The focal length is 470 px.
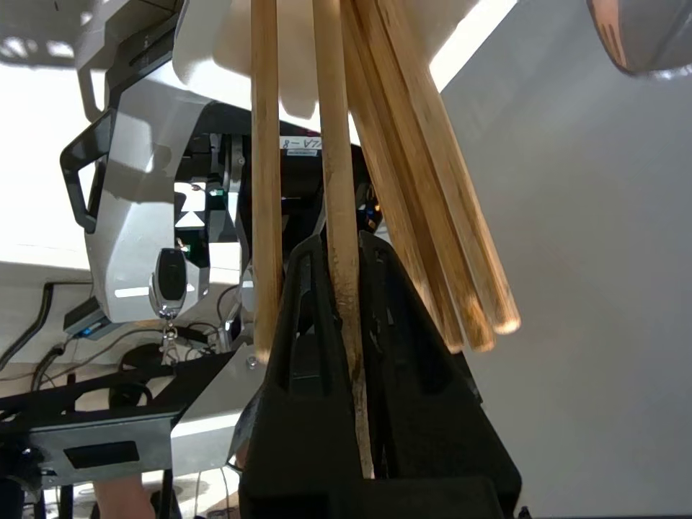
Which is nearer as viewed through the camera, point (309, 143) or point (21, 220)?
point (309, 143)

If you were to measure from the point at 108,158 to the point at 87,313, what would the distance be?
2.367 feet

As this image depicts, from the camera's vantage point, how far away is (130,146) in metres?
0.53

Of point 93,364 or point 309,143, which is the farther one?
point 93,364

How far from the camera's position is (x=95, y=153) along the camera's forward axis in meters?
0.55

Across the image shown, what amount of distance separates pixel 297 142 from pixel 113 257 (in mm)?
320

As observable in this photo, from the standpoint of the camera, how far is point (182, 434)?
0.35 metres

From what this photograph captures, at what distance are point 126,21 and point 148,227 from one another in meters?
0.29

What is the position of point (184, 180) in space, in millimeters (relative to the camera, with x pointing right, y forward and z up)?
(-218, 612, 106)

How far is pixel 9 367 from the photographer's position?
4.267 feet

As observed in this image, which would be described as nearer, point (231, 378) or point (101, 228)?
point (231, 378)

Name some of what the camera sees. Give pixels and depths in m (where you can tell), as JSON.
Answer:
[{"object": "white utensil caddy", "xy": [218, 50]}, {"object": "small white sticker", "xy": [301, 145], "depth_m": 0.586}]

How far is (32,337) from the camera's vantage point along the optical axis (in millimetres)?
1198

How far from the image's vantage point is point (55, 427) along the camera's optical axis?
0.31m

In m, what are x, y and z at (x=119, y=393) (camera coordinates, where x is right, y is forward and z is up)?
(-0.179, 0.350, -0.105)

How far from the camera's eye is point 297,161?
2.141ft

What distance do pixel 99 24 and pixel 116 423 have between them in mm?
564

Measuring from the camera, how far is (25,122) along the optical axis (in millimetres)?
708
